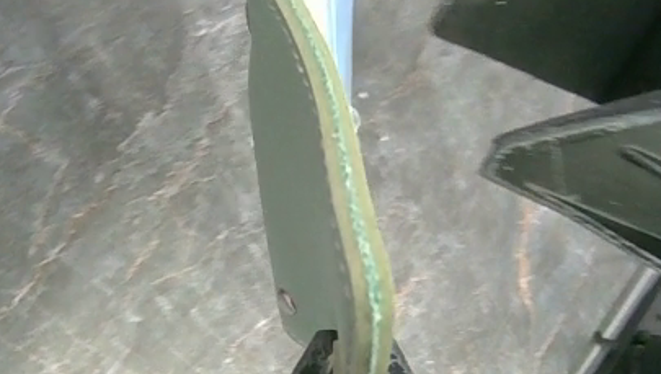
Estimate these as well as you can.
Would point column 410, row 124 be farther from the viewpoint than point column 62, row 219? True or false? True.
If I'm looking through this camera, how far away is point column 343, row 361 in inches? Round it. Around 5 inches.
Judging from the image, how far is point column 377, row 115 from point column 226, row 365 in inches? Round it. Around 6 inches.
What's the distance to point column 226, row 365 from the camera position in inches? Round it. Around 11 inches.
does point column 377, row 115 exceed 30 inches in distance from the camera
True or false? False.
